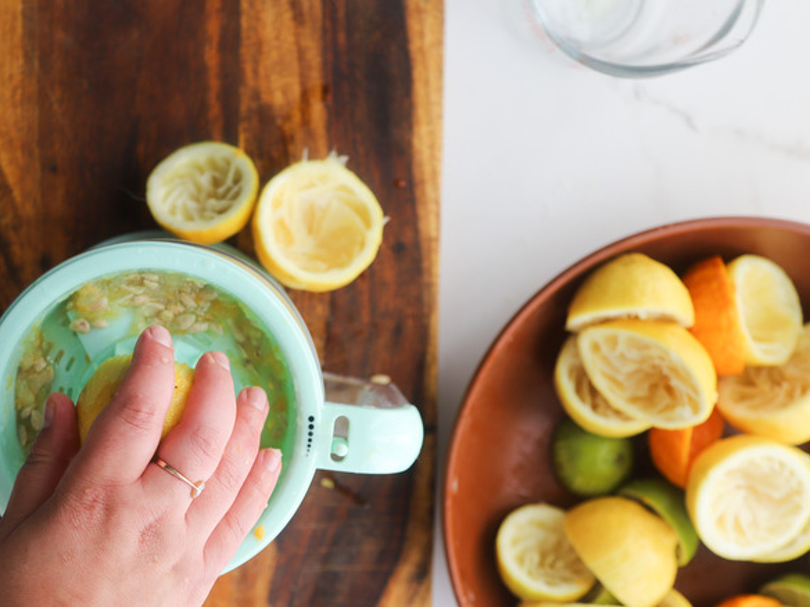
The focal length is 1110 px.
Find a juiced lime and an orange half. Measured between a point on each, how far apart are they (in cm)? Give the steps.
Juiced lime: pixel (666, 510), depth ≈ 50.0 cm
Orange half: pixel (716, 315), depth ≈ 49.3 cm
Gap in the image plane ≈ 9.1 cm
Depth gap = 50.0 − 49.3 = 0.7 cm
Straight-line distance = √(gap in the image plane² + depth gap²) = √(9.1² + 0.7²) = 9.1 cm
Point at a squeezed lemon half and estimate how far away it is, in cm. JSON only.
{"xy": [757, 499], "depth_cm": 50.9}
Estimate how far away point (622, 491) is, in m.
0.519
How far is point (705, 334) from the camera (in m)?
0.496
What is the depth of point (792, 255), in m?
0.511
